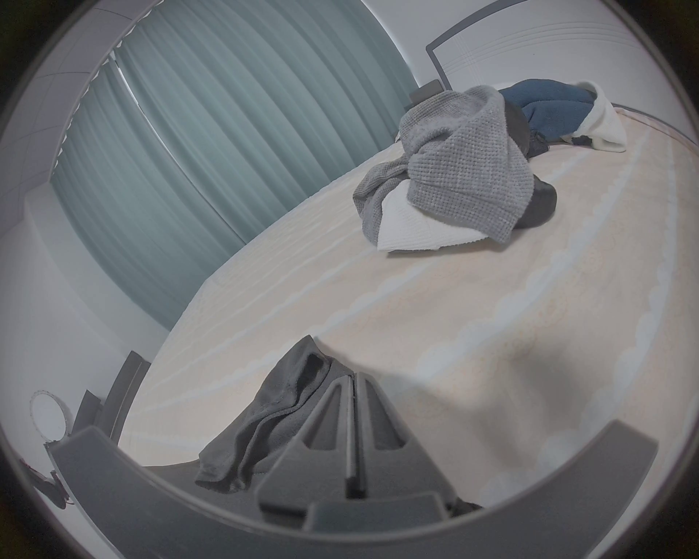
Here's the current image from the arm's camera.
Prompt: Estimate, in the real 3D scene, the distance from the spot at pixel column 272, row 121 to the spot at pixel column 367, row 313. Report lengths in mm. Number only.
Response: 1445

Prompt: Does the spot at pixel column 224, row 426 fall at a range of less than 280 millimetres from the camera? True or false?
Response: true

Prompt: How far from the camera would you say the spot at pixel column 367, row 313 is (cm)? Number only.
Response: 15.6

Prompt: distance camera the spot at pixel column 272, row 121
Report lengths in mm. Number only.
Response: 967

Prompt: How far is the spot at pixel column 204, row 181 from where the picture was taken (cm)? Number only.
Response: 108.2

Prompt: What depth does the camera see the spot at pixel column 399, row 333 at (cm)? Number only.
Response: 12.7

